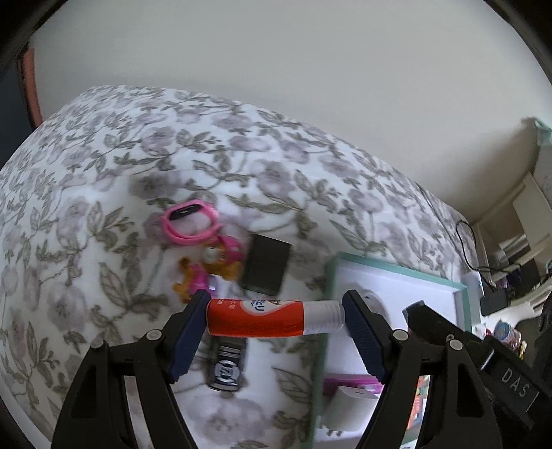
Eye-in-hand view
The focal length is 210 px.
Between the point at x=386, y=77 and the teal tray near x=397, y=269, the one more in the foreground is the teal tray near x=397, y=269.
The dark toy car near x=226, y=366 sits 6 inches from the camera.
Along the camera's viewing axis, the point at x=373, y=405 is 5 inches out.
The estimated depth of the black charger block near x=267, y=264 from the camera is 8 inches.
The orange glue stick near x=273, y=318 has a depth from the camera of 4 inches.
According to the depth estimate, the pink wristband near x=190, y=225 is 9 inches from the camera.
